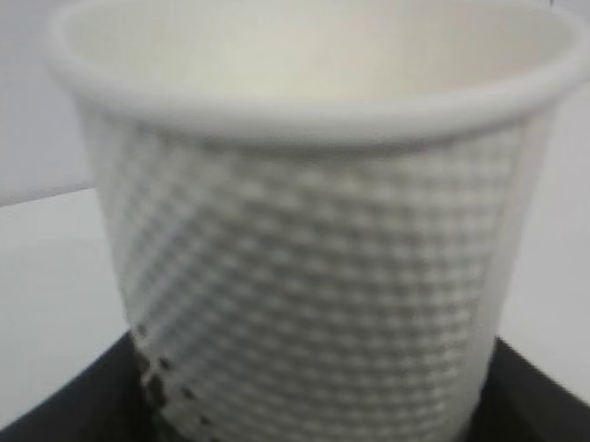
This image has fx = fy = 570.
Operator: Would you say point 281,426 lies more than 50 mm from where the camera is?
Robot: yes
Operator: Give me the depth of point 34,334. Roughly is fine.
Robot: About 200 mm from the camera.
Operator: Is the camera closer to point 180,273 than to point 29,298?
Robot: yes
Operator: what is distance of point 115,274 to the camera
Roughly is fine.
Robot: That's 227 mm.
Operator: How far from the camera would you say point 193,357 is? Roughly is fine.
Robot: About 73 mm from the camera.
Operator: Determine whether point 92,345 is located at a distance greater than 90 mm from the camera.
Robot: yes
